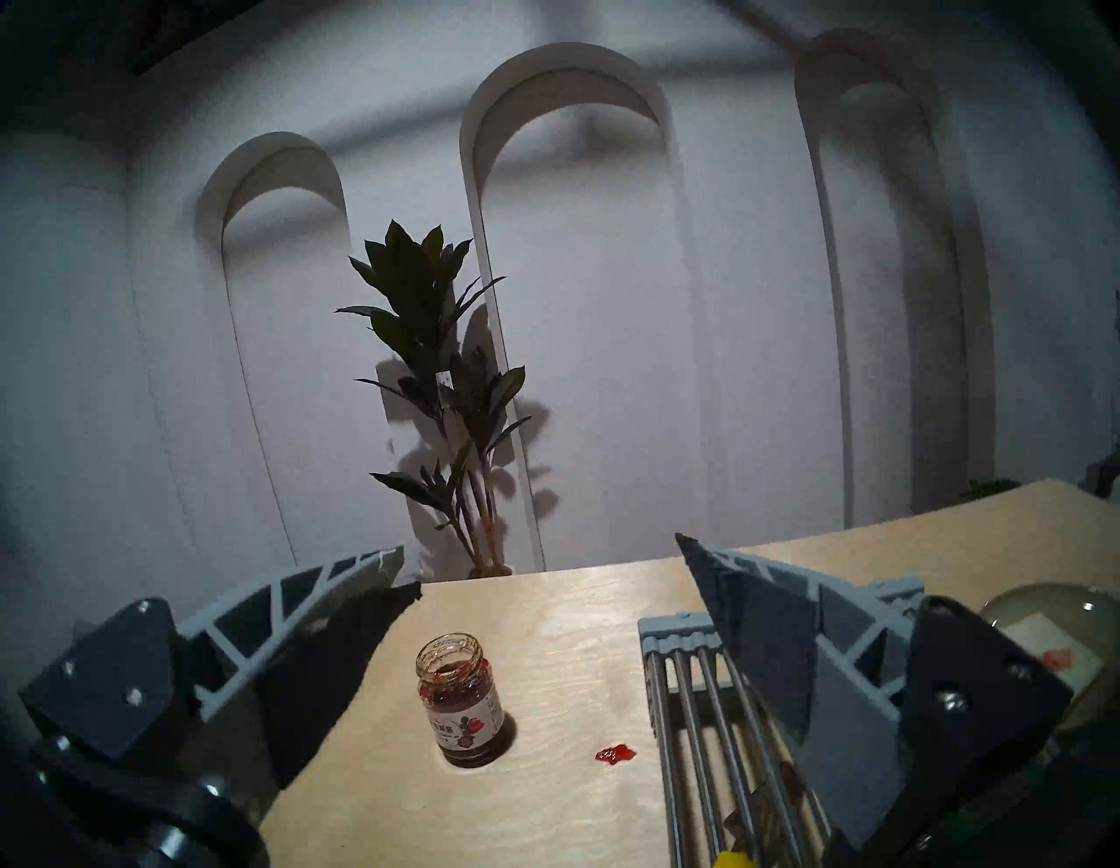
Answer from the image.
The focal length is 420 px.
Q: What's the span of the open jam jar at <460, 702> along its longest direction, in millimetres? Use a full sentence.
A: Physically, the open jam jar at <460, 702> is about 100mm in length.
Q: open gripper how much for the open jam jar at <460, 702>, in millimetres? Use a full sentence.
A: To grasp the open jam jar at <460, 702>, the gripper must open about 53mm.
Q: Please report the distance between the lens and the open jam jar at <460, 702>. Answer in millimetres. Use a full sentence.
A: The open jam jar at <460, 702> is at a depth of 283mm.
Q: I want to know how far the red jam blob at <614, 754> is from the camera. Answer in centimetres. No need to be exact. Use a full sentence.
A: The camera is separated from the red jam blob at <614, 754> by 29cm.
